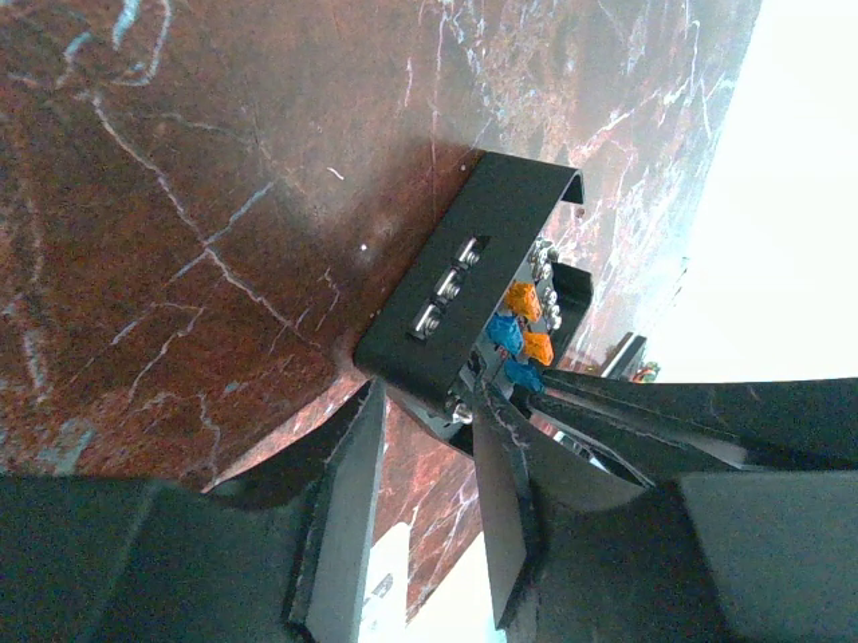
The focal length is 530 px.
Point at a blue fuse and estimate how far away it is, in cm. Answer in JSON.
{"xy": [523, 374], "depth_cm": 18.9}
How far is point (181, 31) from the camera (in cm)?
8.4
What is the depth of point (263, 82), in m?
0.099
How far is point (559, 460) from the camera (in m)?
0.088
